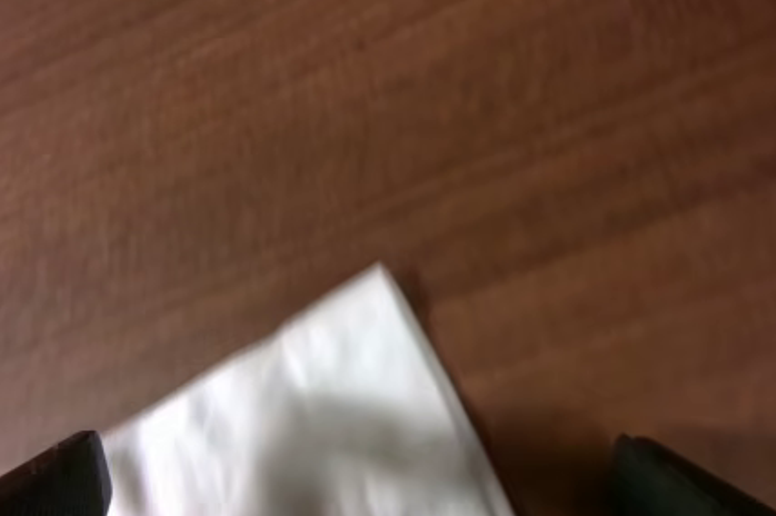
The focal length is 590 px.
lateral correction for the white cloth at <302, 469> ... Left 14 millimetres
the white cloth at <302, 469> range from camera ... 118 millimetres
